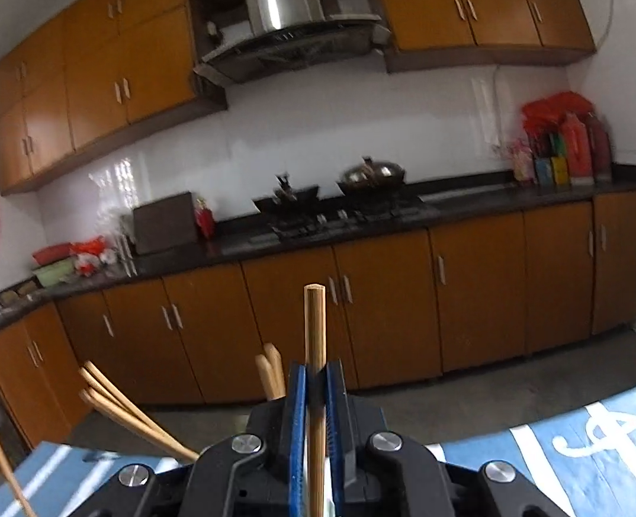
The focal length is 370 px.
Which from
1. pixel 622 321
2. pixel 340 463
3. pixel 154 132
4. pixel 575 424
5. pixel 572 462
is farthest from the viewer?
pixel 154 132

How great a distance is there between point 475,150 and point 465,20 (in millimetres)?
712

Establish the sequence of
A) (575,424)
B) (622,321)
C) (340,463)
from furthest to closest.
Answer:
(622,321)
(575,424)
(340,463)

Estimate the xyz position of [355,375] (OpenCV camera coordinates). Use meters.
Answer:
(0.164, 0.508, 1.531)

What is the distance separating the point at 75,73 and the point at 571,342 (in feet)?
9.682

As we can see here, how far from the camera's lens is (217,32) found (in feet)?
5.529

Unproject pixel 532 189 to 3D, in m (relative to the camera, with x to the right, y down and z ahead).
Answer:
(1.031, -0.347, 1.528)

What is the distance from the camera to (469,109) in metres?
1.733

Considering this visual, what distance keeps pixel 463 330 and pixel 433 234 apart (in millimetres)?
439

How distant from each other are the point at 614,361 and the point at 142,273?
222.0cm

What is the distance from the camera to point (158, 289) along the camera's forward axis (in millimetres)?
1505

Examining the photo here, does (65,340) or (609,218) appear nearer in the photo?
(609,218)

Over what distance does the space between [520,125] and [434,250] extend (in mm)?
1043

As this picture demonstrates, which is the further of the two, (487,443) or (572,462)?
(487,443)

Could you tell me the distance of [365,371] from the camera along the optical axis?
4.991 feet

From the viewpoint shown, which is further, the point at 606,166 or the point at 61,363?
the point at 61,363

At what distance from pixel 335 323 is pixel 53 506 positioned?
1.226m

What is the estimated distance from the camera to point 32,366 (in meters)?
1.331

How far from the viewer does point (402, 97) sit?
1.760 metres

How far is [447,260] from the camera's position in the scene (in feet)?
4.493

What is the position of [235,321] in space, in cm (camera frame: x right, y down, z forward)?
(-34.7, 26.3, 150.7)

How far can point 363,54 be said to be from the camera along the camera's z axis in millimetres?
1709

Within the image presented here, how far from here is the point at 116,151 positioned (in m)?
1.970
